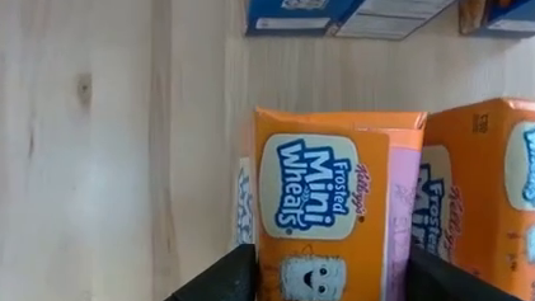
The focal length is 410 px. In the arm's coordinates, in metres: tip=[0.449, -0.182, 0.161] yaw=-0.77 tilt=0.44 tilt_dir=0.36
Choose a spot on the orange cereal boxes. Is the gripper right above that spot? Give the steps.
Orange cereal boxes: at (332, 255)
Where the gripper would land: (338, 264)
Error right in the picture ≈ -0.006 m
Error up in the picture ≈ 0.004 m
Picture right, in the arm's axes = (cos(yaw), sin(yaw)) = (cos(-0.77), sin(-0.77)) = (0.718, -0.696)
Picture up, in the arm's axes = (-sin(yaw), cos(yaw)) = (0.696, 0.718)
Move = error right × picture right + error up × picture up = -0.006 × (0.718, -0.696) + 0.004 × (0.696, 0.718) = (-0.002, 0.007) m
New position = tip + move = (0.449, -0.182) + (-0.002, 0.007) = (0.447, -0.175) m
Length of the move = √((-0.002)² + 0.007²) = 0.007 m
Lined up (within 0.02 m)? 0.007 < 0.02, so yes
